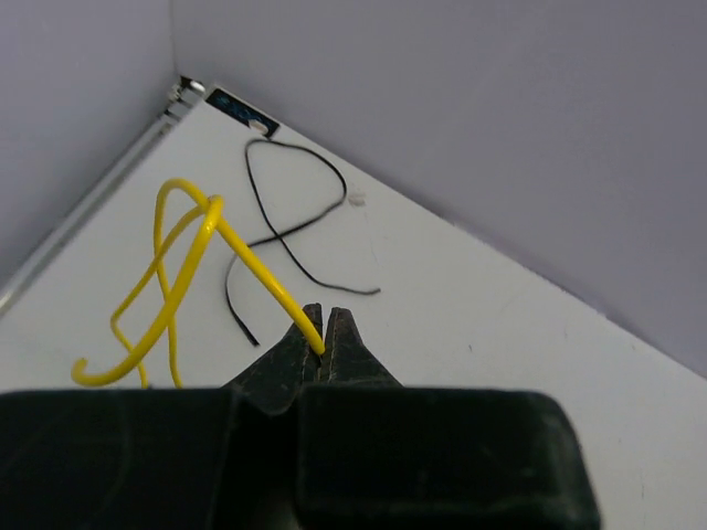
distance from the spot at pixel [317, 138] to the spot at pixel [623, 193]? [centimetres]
41.5 cm
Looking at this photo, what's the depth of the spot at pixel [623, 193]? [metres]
0.512 m
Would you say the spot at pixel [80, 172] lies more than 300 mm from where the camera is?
Yes
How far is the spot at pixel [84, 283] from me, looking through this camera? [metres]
0.493 m
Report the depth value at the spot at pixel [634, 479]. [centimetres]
61.0 cm
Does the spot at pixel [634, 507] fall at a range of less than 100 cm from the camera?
Yes
